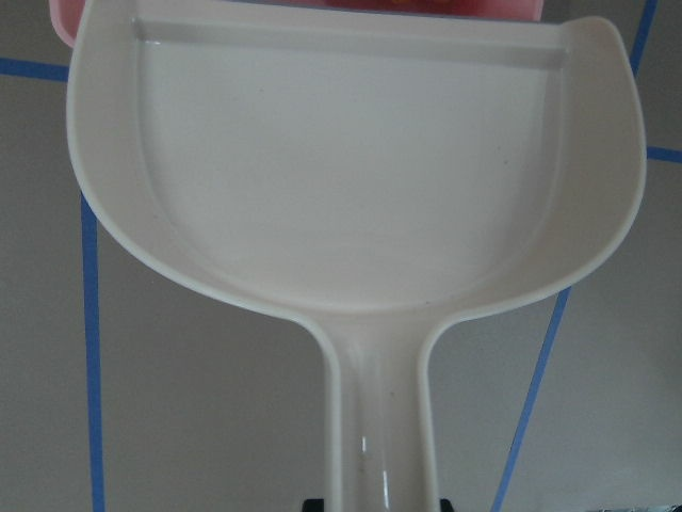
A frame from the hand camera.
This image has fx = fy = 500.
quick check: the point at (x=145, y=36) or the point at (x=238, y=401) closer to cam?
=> The point at (x=145, y=36)
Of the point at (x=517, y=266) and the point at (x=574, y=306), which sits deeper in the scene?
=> The point at (x=574, y=306)
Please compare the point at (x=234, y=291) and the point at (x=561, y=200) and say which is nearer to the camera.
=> The point at (x=234, y=291)
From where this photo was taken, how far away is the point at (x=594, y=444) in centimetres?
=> Roughly 52 centimeters
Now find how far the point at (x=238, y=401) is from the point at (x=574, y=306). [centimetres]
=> Roughly 32 centimeters
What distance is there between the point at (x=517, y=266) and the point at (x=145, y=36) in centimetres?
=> Roughly 19 centimeters
